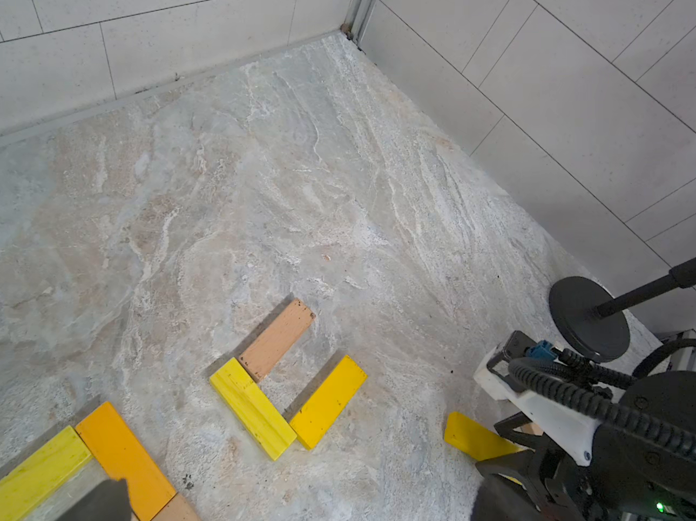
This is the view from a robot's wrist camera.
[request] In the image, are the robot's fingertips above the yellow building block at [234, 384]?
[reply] Nope
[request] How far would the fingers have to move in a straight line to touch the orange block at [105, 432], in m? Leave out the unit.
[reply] 0.249
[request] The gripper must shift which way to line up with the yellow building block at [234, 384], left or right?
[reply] left
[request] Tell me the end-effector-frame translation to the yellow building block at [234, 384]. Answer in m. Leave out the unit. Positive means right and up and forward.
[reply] -0.059, -0.134, 0.191
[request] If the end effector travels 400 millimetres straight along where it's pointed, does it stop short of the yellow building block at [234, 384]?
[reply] Nope
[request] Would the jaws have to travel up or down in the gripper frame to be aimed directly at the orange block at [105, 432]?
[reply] down
